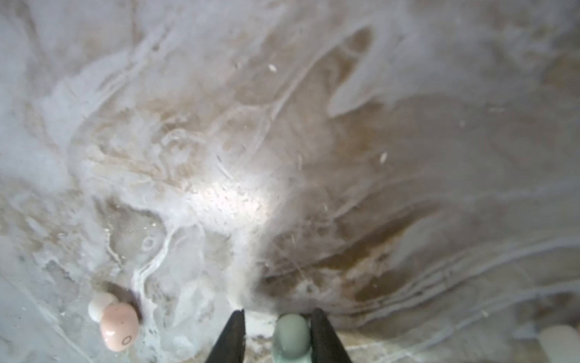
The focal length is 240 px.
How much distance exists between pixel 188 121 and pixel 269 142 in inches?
1.12

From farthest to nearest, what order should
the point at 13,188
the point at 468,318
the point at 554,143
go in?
1. the point at 13,188
2. the point at 468,318
3. the point at 554,143

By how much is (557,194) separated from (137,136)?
0.129m

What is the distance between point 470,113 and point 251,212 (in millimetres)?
70

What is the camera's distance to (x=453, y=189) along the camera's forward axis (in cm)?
7.1

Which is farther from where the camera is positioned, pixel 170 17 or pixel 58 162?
pixel 58 162

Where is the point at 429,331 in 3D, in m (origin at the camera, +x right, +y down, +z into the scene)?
(0.051, 0.052, 0.088)

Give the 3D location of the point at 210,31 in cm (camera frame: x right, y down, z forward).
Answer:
(-2.3, -4.1, 6.8)

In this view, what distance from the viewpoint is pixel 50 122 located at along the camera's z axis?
0.088m

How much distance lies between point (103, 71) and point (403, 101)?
3.78 inches

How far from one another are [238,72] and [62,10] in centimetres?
6.2

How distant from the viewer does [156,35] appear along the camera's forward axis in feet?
0.233

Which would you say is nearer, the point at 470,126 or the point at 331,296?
the point at 470,126

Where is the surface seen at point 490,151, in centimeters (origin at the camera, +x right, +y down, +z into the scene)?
(5.3, -0.7, 6.6)

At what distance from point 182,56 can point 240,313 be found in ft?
0.280

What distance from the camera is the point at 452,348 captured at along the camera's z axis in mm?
89

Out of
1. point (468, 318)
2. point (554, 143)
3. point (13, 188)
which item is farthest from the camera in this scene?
point (13, 188)

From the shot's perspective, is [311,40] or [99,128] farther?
[99,128]

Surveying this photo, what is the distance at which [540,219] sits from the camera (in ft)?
0.227

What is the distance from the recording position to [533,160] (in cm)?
6.5

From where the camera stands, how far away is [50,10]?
7.4 centimetres

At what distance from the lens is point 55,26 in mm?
76

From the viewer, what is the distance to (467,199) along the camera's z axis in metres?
0.071
